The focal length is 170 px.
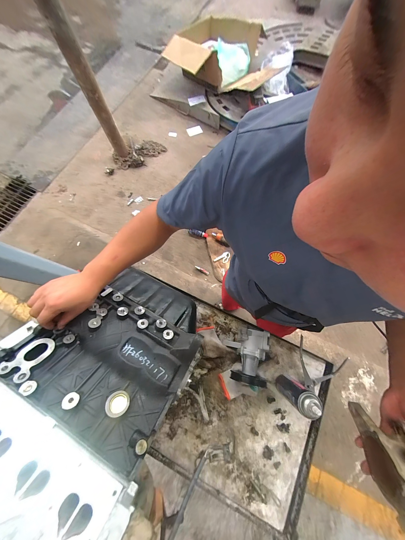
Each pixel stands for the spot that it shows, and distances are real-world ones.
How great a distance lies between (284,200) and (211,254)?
4.564 ft

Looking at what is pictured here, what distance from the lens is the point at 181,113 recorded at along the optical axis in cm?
201.5

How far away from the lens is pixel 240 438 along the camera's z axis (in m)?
0.514

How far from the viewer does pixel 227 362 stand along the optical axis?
0.578m

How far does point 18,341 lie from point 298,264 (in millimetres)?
554

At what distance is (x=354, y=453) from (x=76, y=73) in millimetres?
3504

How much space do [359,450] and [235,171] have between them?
2.029 meters

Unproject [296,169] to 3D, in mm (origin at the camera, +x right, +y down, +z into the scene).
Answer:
(106, -114, 197)

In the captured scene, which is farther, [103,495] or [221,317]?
[221,317]

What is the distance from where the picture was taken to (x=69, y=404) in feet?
1.007

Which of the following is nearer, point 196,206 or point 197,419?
point 196,206

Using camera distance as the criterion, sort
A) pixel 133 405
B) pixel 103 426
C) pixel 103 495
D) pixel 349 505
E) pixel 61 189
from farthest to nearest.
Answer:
pixel 61 189
pixel 349 505
pixel 133 405
pixel 103 426
pixel 103 495

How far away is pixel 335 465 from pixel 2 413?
1.827 m

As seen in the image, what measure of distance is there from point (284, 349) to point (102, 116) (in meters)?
2.292

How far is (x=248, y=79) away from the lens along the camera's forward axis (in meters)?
1.736

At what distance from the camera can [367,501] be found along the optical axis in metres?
1.134

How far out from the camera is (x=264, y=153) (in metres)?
0.200

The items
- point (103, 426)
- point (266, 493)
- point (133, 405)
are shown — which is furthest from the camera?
point (266, 493)

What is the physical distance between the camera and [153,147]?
1946 millimetres

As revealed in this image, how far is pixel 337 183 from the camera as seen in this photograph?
6.1 cm

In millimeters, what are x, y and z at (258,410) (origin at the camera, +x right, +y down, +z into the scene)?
(174, 434, 538)

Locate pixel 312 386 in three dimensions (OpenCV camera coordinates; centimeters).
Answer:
(34.8, 37.1, 55.0)

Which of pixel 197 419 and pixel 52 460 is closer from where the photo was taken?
pixel 52 460
